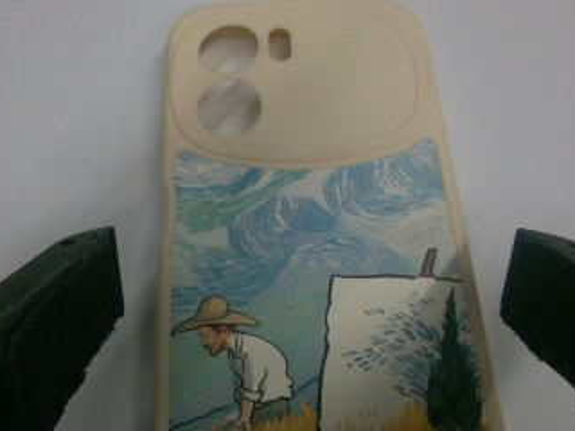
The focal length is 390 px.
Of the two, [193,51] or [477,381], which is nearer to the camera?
[477,381]

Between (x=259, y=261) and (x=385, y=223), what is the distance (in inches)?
1.37

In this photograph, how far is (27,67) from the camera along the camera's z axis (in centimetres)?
12.9

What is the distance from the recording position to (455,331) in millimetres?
96

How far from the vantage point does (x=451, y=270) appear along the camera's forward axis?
101mm

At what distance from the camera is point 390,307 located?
0.320 feet

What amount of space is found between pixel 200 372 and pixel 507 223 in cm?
9.8

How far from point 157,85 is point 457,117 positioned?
100 millimetres

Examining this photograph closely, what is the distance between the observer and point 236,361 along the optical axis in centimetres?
9.2

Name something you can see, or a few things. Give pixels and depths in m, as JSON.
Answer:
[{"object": "phone case", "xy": [313, 225], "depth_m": 0.103}]

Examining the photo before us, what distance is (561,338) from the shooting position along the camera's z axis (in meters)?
0.074

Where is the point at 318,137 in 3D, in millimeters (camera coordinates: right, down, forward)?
(9, -22, 112)

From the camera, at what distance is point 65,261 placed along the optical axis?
7.0 centimetres

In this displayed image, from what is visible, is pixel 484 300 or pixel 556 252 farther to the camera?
pixel 484 300

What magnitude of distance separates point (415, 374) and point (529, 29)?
0.129m

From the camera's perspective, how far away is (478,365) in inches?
3.67

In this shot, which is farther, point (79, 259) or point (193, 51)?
point (193, 51)

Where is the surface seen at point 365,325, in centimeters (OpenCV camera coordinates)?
(1.9, 2.7, 9.6)
